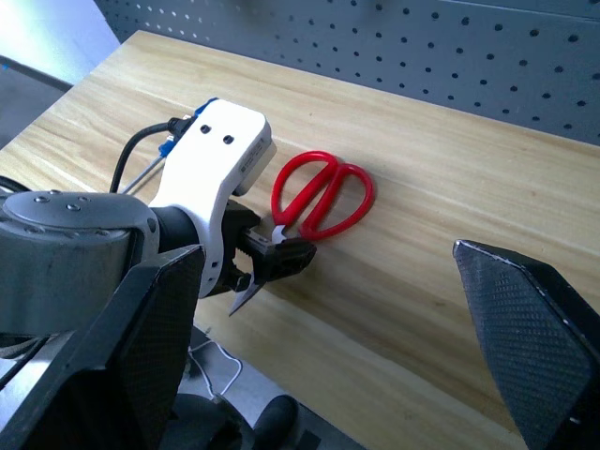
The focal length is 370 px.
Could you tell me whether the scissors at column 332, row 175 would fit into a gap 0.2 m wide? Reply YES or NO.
YES.
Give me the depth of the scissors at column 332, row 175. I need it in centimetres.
About 33.1 cm.
